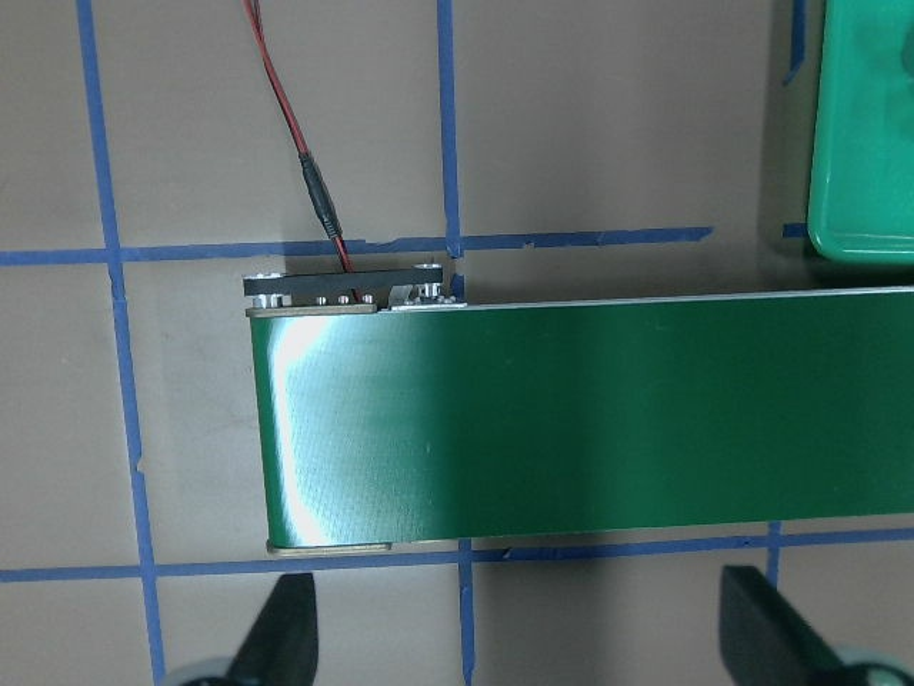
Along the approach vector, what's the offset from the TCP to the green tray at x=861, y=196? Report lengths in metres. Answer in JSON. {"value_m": 0.327}
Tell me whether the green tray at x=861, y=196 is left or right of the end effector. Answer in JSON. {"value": "right"}
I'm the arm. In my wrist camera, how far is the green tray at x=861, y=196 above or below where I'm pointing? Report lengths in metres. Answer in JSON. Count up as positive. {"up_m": 0.130}
